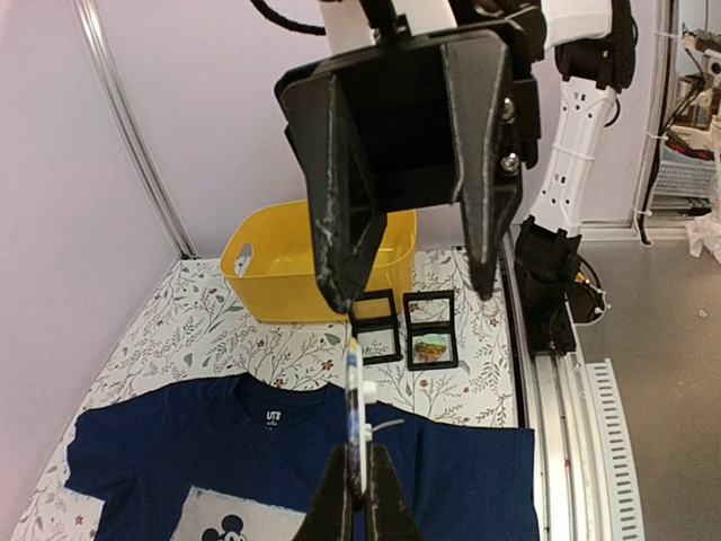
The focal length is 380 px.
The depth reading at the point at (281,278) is 534 mm.
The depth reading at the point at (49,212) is 523 mm.
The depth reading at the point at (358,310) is 561 mm.
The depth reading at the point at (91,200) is 622 mm.
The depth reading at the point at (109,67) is 613 mm.
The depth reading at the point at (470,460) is 385 mm.
